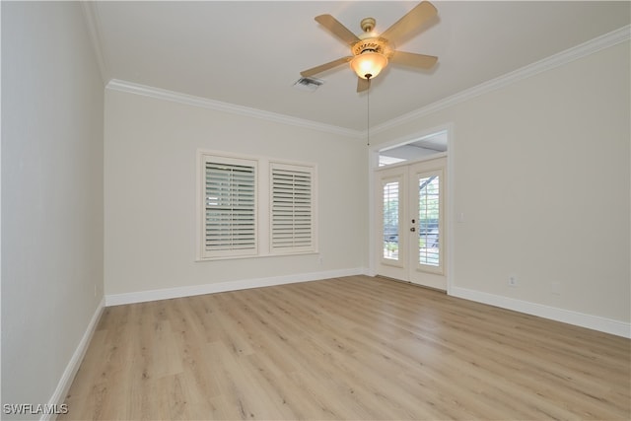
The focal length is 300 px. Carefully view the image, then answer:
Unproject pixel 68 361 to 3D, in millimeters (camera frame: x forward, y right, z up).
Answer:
(1948, -1628, -995)

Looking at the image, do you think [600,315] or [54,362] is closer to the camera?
[54,362]

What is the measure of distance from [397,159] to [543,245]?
4320 millimetres

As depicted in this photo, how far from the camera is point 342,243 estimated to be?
5.69m

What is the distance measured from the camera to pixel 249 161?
4730 millimetres

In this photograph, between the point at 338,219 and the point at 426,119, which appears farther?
the point at 338,219

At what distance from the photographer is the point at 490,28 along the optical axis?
2760 millimetres

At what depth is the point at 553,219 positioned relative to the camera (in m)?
3.25

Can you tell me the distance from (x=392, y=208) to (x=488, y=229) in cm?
177

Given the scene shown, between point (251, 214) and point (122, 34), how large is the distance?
8.88 ft

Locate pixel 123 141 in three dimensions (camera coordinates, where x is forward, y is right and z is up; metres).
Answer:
(3.82, -2.48, 0.89)

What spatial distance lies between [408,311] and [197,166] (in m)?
3.45

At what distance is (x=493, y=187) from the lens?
149 inches

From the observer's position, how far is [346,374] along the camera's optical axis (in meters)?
2.07

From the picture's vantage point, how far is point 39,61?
150 cm

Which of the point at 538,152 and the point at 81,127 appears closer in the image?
the point at 81,127

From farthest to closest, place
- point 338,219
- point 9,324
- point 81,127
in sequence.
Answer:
point 338,219 → point 81,127 → point 9,324

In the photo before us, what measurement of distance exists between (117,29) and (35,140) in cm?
198

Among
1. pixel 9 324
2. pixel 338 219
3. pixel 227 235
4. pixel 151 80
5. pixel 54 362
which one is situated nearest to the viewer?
pixel 9 324

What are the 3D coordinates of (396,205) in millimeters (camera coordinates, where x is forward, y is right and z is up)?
(5281, 1454, 88)

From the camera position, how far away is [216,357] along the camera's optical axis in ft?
7.58

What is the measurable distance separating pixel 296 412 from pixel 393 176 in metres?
4.33

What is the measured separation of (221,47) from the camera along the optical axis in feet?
10.0
